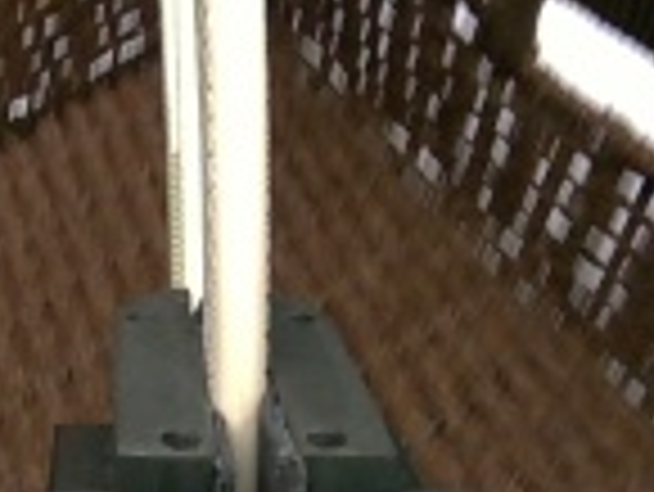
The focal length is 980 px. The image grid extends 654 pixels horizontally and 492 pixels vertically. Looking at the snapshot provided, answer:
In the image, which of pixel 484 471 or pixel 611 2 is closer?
pixel 611 2

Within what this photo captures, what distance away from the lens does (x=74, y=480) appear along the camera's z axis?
81 mm

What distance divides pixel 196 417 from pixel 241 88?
0.028m

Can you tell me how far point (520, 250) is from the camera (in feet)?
0.985

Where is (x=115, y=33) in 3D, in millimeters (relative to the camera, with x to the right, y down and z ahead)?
(-77, -77, 352)

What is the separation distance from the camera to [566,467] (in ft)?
0.892

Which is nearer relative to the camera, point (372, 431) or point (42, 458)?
point (372, 431)

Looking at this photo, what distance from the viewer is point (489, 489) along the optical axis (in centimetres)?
26.8

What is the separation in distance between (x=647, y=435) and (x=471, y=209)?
0.264 feet

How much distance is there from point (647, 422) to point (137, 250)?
0.156 m

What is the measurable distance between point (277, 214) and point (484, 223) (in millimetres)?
64

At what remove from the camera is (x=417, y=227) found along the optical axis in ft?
1.045

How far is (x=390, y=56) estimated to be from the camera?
1.029 feet

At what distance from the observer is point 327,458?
80mm

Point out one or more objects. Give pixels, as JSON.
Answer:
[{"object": "thin cream hanger", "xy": [232, 115]}]

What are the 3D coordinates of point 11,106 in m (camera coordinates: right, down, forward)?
(-0.113, -0.051, 0.340)

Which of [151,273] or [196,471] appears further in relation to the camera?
[151,273]

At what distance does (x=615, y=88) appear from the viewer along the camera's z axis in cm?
35.7
